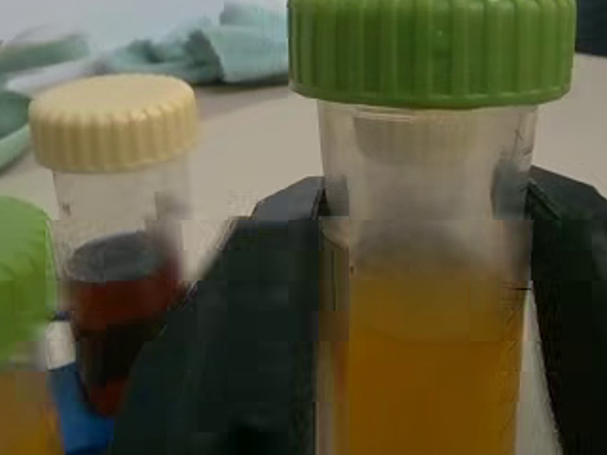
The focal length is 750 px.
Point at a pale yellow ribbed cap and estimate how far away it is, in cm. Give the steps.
Pixel: (107, 124)
Opposite edges: (31, 128), (196, 119)
Size in the image = √((196 − 31)² + (128 − 119)²) = 165 px
Real size ≈ 3.2 cm
Depth = focal length × real size ÷ size in the image = 750 × 3.2 ÷ 165 = 14.5 cm
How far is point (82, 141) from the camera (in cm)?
14.2
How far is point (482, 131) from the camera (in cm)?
8.2
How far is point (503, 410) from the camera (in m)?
0.10
